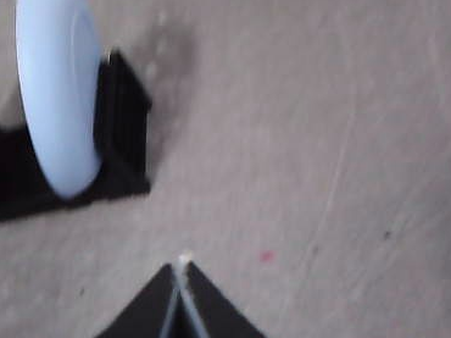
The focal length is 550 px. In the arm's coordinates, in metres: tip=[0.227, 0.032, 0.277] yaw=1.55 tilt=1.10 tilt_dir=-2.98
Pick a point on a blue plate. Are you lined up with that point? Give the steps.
Blue plate: pixel (59, 49)
Where the gripper would land if lowered straight down: below the image
Gap right in the image: about -0.119 m
Gap up in the image: about 0.244 m
Image right, in the arm's axes = (cos(yaw), sin(yaw)) = (cos(1.55), sin(1.55)) = (0.021, 1.000)
Image up, in the arm's axes = (-sin(yaw), cos(yaw)) = (-1.000, 0.021)
Move = gap right * image right + gap up * image up = -0.119 * (0.021, 1.000) + 0.244 * (-1.000, 0.021) = (-0.246, -0.114) m
Target = tip + move = (0.227, 0.032) + (-0.246, -0.114) = (-0.019, -0.082) m
Distance to move = sqrt((-0.246)^2 + (-0.114)^2) = 0.271 m
Lined up (within 0.02 m)? 0.271 >= 0.02, so no
